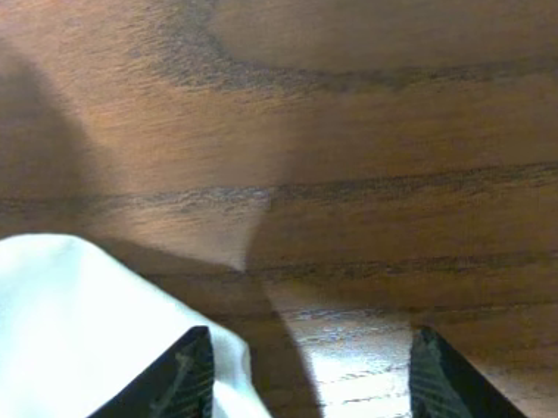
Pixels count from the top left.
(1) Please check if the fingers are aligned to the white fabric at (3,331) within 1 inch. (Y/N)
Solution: N
